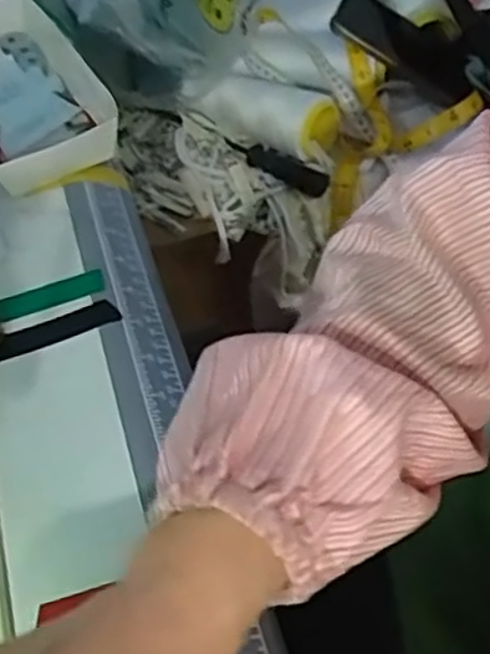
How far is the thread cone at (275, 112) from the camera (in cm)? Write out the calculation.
Endpoints: (195, 102), (334, 142)
True size ≈ 13.7 cm
Apparent size = √((334 - 195)² + (142 - 102)²) = 145 px
Focal length ≈ 790 px
Depth = focal length × true size / apparent size = 790 × 13.7 / 145 = 74.6 cm
